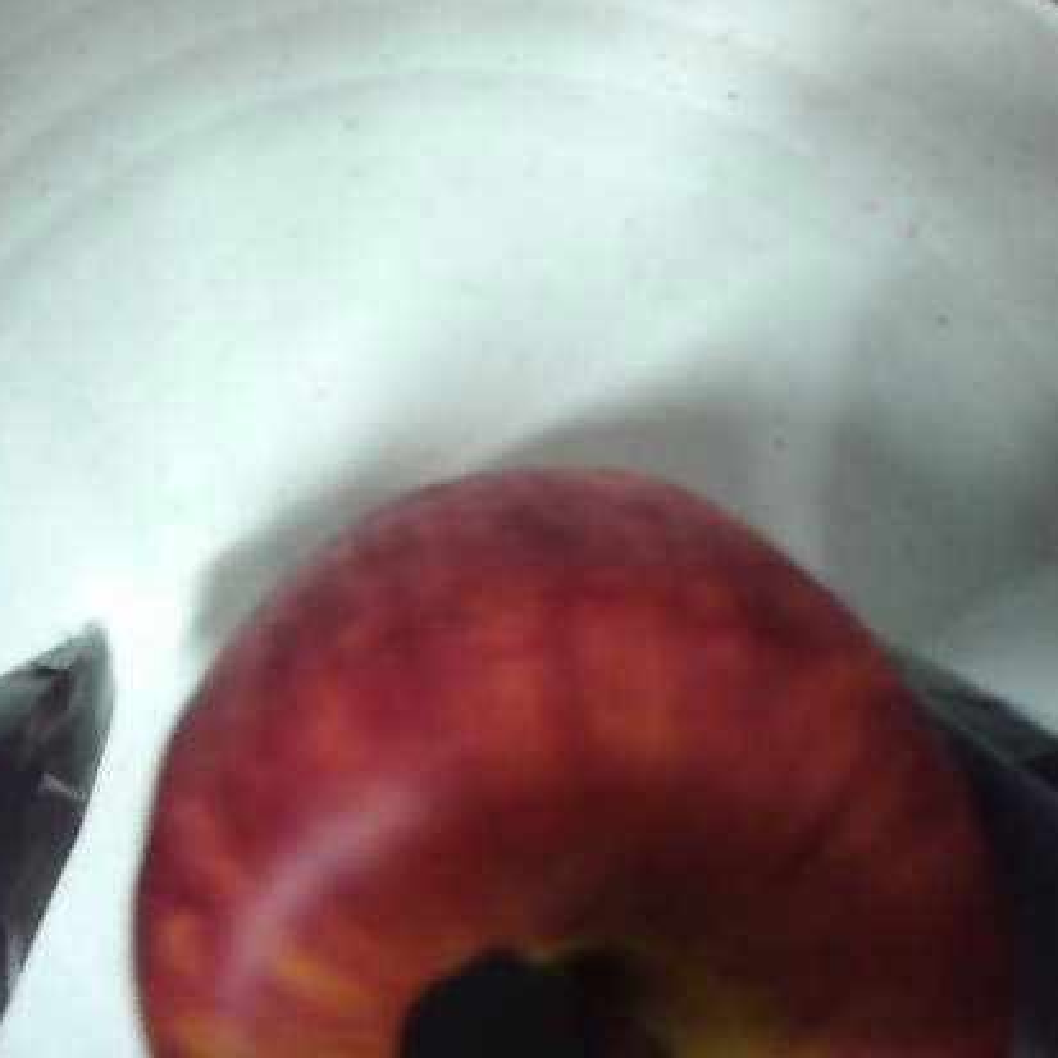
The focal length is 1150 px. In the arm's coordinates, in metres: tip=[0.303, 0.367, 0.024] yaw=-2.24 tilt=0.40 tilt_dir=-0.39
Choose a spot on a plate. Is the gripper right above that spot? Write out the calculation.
Plate: at (326, 172)
Where the gripper would land: (480, 663)
Gap right in the image ≈ -0.018 m
Gap up in the image ≈ 0.056 m
Image right, in the arm's axes = (cos(yaw), sin(yaw)) = (cos(-2.24), sin(-2.24)) = (-0.620, -0.784)
Image up, in the arm's axes = (-sin(yaw), cos(yaw)) = (0.784, -0.620)
Move = gap right · image right + gap up · image up = -0.018 · (-0.620, -0.784) + 0.056 · (0.784, -0.620) = (0.055, -0.021) m
New position = tip + move = (0.303, 0.367) + (0.055, -0.021) = (0.358, 0.346) m
Length of the move = √(0.055² + (-0.021)²) = 0.059 m
Lined up (within 0.02 m)? 0.059 ≥ 0.02, so no
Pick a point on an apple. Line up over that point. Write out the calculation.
Apple: at (549, 723)
Where the gripper would land: (480, 663)
Gap right in the image ≈ 0.011 m
Gap up in the image ≈ 0.007 m, after correcting for the viewing angle (in raw pixels, the point is below the landing spot)
Image right, in the arm's axes = (cos(yaw), sin(yaw)) = (cos(-2.24), sin(-2.24)) = (-0.620, -0.784)
Image up, in the arm's axes = (-sin(yaw), cos(yaw)) = (0.784, -0.620)
Move = gap right · image right + gap up · image up = 0.011 · (-0.620, -0.784) + 0.007 · (0.784, -0.620) = (-0.001, -0.013) m
New position = tip + move = (0.303, 0.367) + (-0.001, -0.013) = (0.302, 0.354) m
Length of the move = √((-0.001)² + (-0.013)²) = 0.013 m
Lined up already (within 0.02 m)? 0.013 < 0.02, so yes
